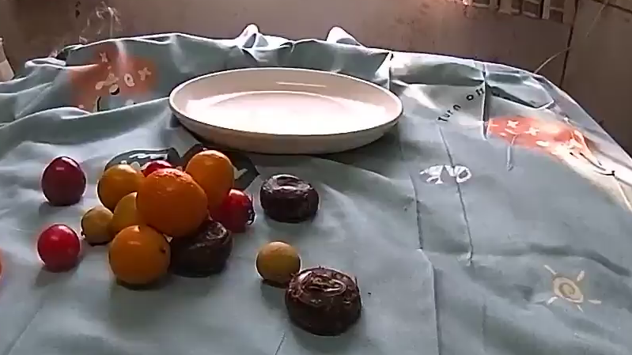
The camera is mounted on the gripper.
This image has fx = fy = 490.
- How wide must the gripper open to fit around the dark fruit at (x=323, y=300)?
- Around 4.3 cm
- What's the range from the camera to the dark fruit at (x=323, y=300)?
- Around 26.6 cm
